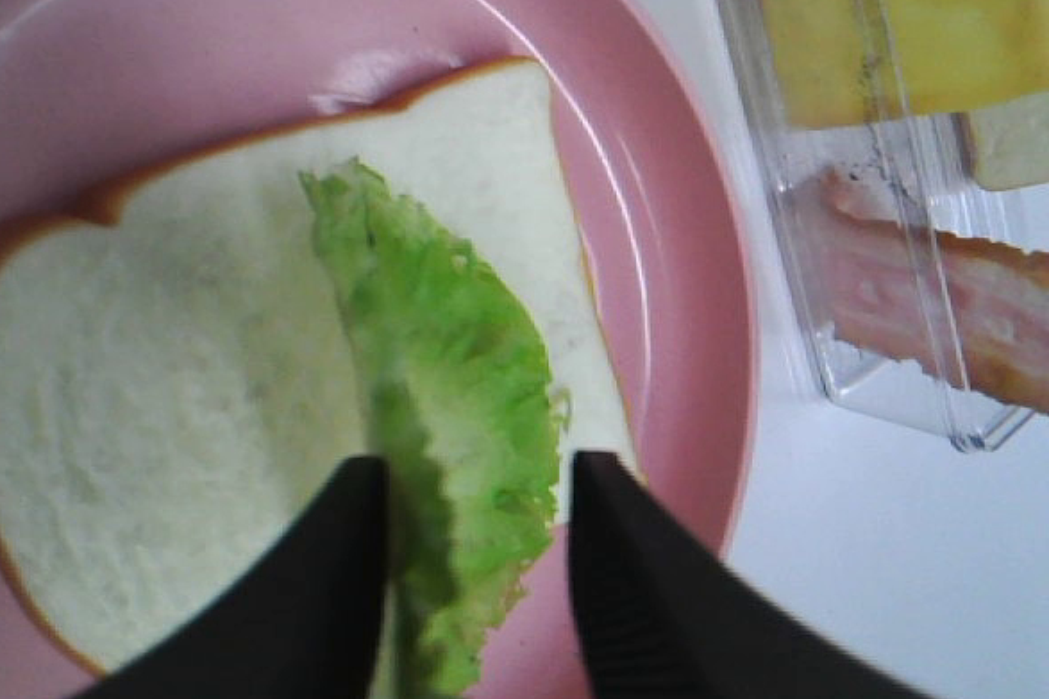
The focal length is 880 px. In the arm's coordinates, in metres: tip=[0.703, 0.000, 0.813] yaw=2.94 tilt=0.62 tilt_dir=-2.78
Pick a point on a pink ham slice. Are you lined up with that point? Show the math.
Pink ham slice: pixel (996, 279)
Going straight down, the gripper lands at: (317, 438)
Offset right in the image ≈ 0.163 m
Offset up in the image ≈ 0.031 m
Image right, in the arm's axes = (cos(yaw), sin(yaw)) = (cos(2.94), sin(2.94)) = (-0.980, 0.200)
Image up, in the arm's axes = (-sin(yaw), cos(yaw)) = (-0.200, -0.980)
Move = offset right × image right + offset up × image up = 0.163 × (-0.980, 0.200) + 0.031 × (-0.200, -0.980) = (-0.166, 0.002) m
Goal = tip + move = (0.703, 0.000) + (-0.166, 0.002) = (0.537, 0.002) m
Distance to move = √((-0.166)² + 0.002²) = 0.166 m
Lined up (within 0.02 m)? 0.166 ≥ 0.02, so no
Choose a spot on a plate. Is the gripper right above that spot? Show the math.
Plate: pixel (102, 36)
Going straight down, the gripper lands at: (317, 438)
Offset right in the image ≈ -0.033 m
Offset up in the image ≈ 0.074 m
Image right, in the arm's axes = (cos(yaw), sin(yaw)) = (cos(2.94), sin(2.94)) = (-0.980, 0.200)
Image up, in the arm's axes = (-sin(yaw), cos(yaw)) = (-0.200, -0.980)
Move = offset right × image right + offset up × image up = -0.033 × (-0.980, 0.200) + 0.074 × (-0.200, -0.980) = (0.018, -0.079) m
Goal = tip + move = (0.703, 0.000) + (0.018, -0.079) = (0.721, -0.079) m
Distance to move = √(0.018² + (-0.079)²) = 0.081 m
Lined up (within 0.02 m)? 0.081 ≥ 0.02, so no
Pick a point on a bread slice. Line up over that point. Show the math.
Bread slice: pixel (152, 399)
Going straight down, the gripper lands at: (317, 438)
Offset right in the image ≈ -0.028 m
Offset up in the image ≈ 0.009 m
Image right, in the arm's axes = (cos(yaw), sin(yaw)) = (cos(2.94), sin(2.94)) = (-0.980, 0.200)
Image up, in the arm's axes = (-sin(yaw), cos(yaw)) = (-0.200, -0.980)
Move = offset right × image right + offset up × image up = -0.028 × (-0.980, 0.200) + 0.009 × (-0.200, -0.980) = (0.026, -0.014) m
Goal = tip + move = (0.703, 0.000) + (0.026, -0.014) = (0.729, -0.014) m
Distance to move = √(0.026² + (-0.014)²) = 0.030 m
Lined up to begin with (within 0.02 m)? 0.030 ≥ 0.02, so no
